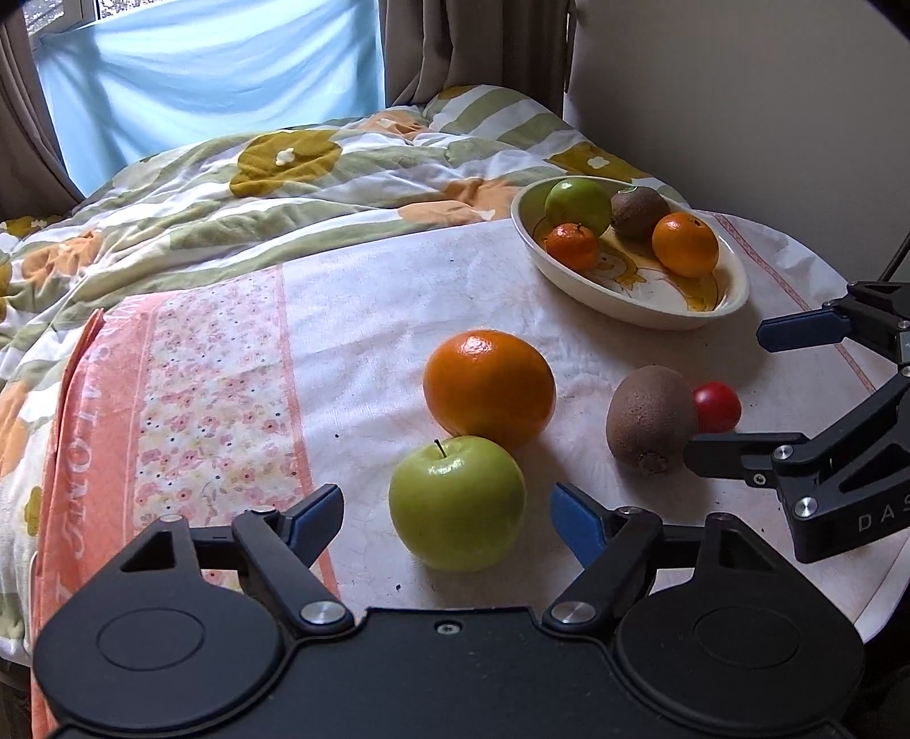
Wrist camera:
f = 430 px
Question: How much jaw opening does the green apple seen at x=456, y=493 require? Round it.
Answer: 5 centimeters.

Question: For this photo, is the green apple seen at x=456, y=493 or the orange seen at x=488, y=383 closer to the camera?
Answer: The green apple.

Question: Please report the distance between the lens and the brown kiwi seen at x=652, y=419. Round it.
Answer: 18 centimeters.

